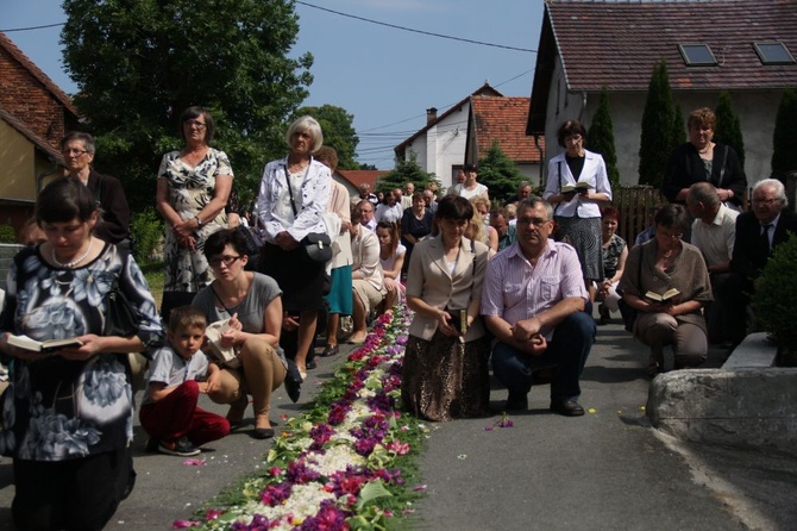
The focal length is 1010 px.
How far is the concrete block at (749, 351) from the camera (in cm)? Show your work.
Edge pixels: (721, 366), (775, 363)
Actual size ≈ 38.5 cm
Size in the image = √((775 − 721)² + (366 − 363)²) = 54 px
Distance from the camera = focal length × actual size / size in the image = 1010 × 38.5 / 54 = 720.1 cm
